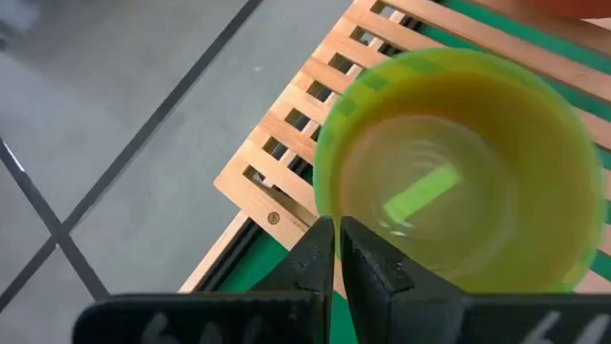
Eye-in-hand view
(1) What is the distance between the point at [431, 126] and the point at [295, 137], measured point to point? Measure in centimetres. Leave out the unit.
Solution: 9.7
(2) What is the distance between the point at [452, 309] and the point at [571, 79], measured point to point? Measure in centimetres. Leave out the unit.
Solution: 22.3
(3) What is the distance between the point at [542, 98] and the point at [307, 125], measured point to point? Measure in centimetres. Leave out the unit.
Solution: 14.3
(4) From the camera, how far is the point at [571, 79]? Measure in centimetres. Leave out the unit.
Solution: 18.9
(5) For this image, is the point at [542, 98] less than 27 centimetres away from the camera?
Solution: Yep.
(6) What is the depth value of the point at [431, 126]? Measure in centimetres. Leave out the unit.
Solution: 17.0
